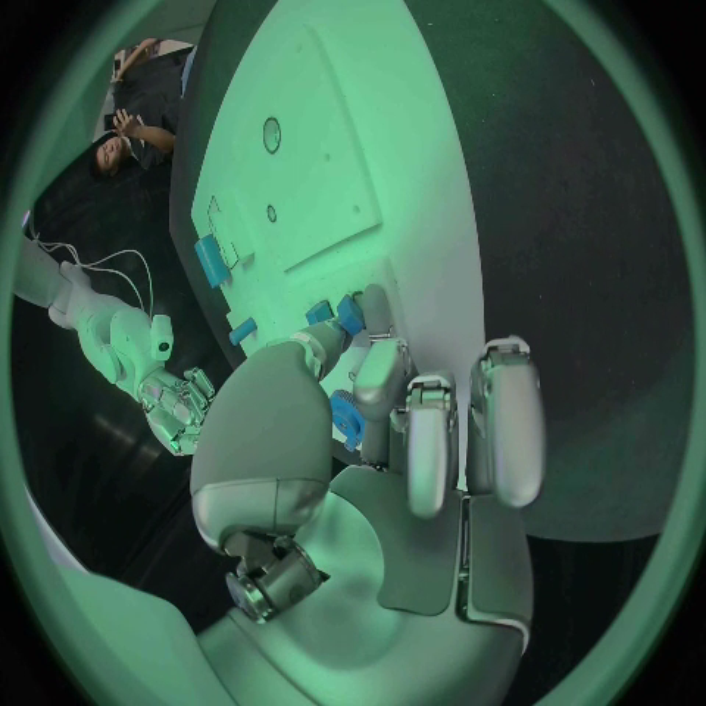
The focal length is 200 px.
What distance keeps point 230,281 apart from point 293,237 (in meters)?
0.185

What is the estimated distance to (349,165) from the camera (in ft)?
0.302

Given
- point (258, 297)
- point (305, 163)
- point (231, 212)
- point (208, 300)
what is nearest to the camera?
point (305, 163)

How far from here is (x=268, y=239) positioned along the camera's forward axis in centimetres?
15.6

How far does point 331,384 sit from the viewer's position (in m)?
0.233

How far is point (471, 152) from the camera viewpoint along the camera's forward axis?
0.216 ft

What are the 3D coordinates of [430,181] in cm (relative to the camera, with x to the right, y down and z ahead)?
(3.8, -7.1, 8.3)

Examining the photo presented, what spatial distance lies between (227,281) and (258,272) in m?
0.108

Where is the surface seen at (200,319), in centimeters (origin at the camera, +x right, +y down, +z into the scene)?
(-81.3, -14.0, 84.2)

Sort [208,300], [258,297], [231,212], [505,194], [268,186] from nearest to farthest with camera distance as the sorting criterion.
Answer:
[505,194] < [268,186] < [231,212] < [258,297] < [208,300]

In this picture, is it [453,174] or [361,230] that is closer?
[453,174]

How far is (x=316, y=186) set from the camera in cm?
10.8

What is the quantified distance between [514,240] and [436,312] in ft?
0.191

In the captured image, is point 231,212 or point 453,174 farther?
point 231,212

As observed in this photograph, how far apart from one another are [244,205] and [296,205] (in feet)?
0.268

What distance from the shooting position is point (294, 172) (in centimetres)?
11.0

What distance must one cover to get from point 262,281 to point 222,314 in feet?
0.844

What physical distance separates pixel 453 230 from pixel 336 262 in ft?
0.273

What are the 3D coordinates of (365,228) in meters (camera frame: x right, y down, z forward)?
(0.005, -0.059, 0.108)

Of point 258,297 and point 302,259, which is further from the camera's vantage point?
point 258,297

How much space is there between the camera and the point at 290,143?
0.100 meters

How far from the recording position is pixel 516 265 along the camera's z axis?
80 millimetres

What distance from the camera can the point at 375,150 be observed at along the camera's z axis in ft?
0.286
